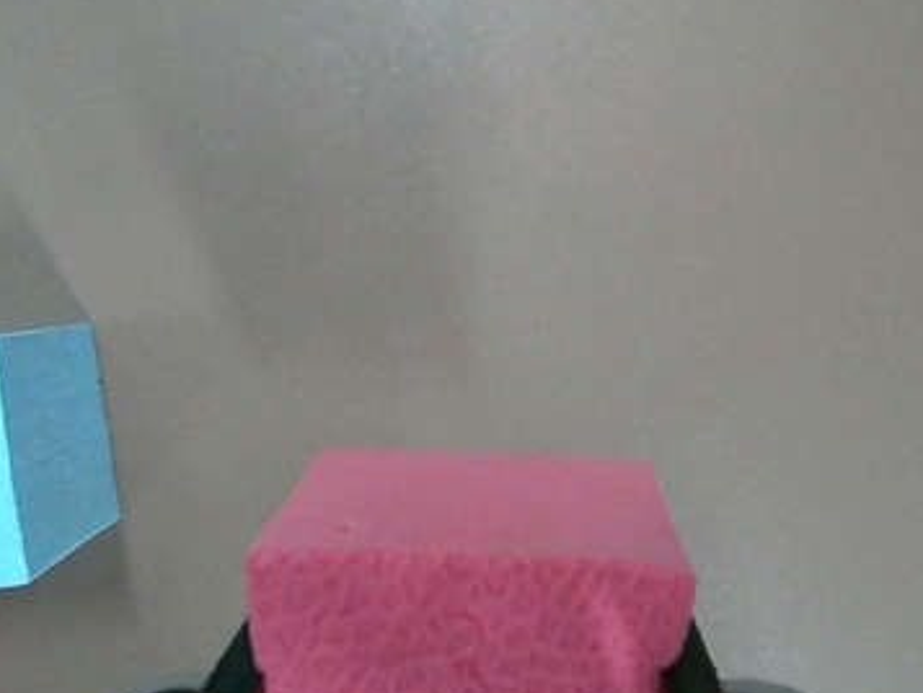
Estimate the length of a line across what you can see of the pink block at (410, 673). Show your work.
Real size ≈ 5.1 cm
Opposite edges: (265, 673), (657, 673)
Apparent size = 657 − 265 = 392 px
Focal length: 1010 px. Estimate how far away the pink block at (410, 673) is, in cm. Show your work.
Depth = focal length × real size / apparent size = 1010 × 5.1 / 392 = 13.1 cm
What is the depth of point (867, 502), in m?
0.309
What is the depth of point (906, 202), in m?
0.306
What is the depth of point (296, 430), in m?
0.299
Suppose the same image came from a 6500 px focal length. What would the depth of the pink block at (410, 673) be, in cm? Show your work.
Depth = focal length × real size / apparent size = 6500 × 5.1 / 392 = 84.6 cm
